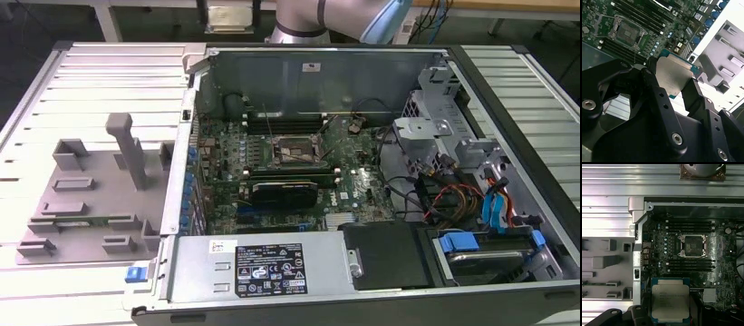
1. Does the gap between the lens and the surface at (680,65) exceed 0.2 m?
No
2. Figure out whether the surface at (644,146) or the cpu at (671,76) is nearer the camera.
The surface at (644,146)
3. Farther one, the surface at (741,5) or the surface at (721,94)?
The surface at (721,94)
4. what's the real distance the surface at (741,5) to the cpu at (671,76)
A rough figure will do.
0.37 m
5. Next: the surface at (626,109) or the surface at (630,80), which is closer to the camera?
The surface at (630,80)
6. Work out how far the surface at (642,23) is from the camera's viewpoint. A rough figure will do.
0.39 m
